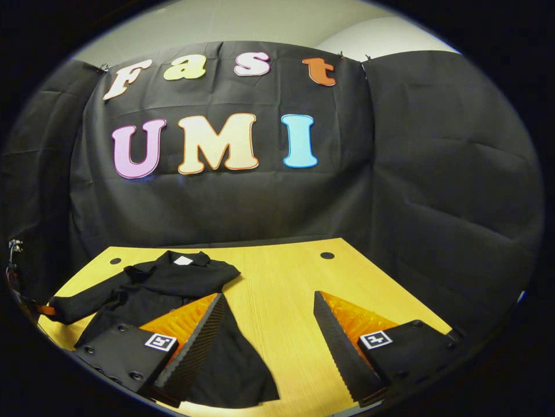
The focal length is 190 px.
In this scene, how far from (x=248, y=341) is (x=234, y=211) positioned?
24.33 inches

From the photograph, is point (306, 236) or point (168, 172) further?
point (306, 236)

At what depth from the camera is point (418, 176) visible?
0.682 metres

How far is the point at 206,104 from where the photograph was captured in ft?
2.314

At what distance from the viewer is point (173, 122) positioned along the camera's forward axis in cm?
67.6

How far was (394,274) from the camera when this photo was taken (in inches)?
32.53

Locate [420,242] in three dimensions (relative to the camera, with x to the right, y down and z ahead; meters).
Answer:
(0.660, 0.151, 0.683)

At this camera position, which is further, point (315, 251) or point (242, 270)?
point (315, 251)

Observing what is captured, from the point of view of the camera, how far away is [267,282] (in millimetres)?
485

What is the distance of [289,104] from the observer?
2.609 feet

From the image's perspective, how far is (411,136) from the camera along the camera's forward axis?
2.202 feet

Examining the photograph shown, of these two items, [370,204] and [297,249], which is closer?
[297,249]

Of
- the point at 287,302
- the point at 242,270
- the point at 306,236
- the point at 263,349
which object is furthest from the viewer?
the point at 306,236

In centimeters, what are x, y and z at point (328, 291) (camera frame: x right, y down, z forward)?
(13.3, 23.4, 43.3)

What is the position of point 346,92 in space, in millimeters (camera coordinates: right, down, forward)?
(388, -731, 826)

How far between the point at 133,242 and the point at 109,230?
171 mm

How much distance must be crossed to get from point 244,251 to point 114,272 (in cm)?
49.4

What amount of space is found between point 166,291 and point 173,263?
0.178 meters

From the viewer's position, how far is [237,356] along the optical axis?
23.0cm

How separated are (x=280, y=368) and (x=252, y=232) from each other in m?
0.684

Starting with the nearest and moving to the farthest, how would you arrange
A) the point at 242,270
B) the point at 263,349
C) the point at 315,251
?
the point at 263,349 → the point at 242,270 → the point at 315,251

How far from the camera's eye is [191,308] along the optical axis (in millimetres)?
104

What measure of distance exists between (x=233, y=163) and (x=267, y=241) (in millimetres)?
431
